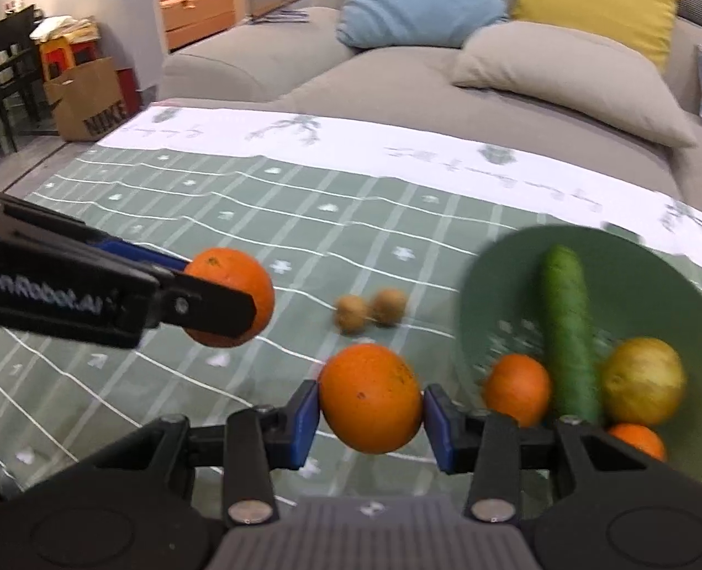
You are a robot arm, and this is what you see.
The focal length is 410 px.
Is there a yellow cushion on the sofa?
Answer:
Yes, at the back
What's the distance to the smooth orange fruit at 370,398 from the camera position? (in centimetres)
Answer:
12.7 cm.
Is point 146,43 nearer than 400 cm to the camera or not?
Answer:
Yes.
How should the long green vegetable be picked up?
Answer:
Grip gently around its middle
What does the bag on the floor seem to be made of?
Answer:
Brown paper
